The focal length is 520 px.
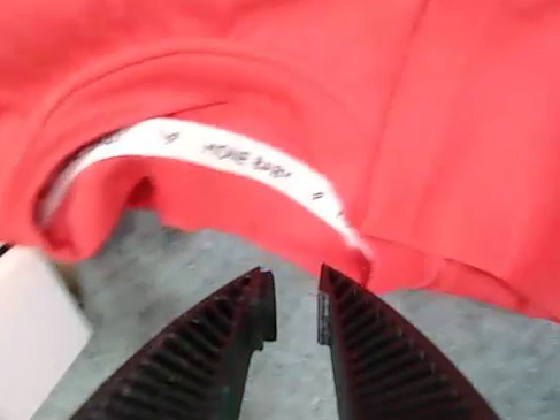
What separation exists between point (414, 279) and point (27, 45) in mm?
138

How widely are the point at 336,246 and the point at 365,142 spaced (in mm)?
37

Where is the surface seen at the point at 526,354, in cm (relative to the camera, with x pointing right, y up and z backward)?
(8.8, -5.2, -18.5)

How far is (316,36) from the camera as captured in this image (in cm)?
14.6

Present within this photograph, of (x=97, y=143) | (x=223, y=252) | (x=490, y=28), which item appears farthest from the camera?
(x=223, y=252)

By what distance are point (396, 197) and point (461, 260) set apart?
0.098ft

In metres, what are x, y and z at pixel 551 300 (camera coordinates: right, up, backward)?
(0.087, -0.029, -0.165)

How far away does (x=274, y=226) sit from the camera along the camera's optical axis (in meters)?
0.173

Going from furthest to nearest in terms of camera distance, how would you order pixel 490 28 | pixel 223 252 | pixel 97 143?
pixel 223 252, pixel 97 143, pixel 490 28

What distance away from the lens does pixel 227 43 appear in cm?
15.0

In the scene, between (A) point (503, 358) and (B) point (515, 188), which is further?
(A) point (503, 358)

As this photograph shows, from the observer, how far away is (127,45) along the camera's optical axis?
0.508 feet

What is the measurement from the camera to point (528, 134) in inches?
5.77

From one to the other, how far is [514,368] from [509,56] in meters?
0.114

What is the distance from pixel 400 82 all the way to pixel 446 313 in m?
0.083

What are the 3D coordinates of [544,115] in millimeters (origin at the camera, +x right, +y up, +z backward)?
(74, 26, -144)

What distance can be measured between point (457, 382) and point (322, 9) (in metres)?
0.102

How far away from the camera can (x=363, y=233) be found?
168mm

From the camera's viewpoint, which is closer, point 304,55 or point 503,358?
point 304,55

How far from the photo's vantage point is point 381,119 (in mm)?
153

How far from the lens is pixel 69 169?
0.166m

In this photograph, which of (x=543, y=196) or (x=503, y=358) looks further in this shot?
(x=503, y=358)

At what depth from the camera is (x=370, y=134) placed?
0.155 metres
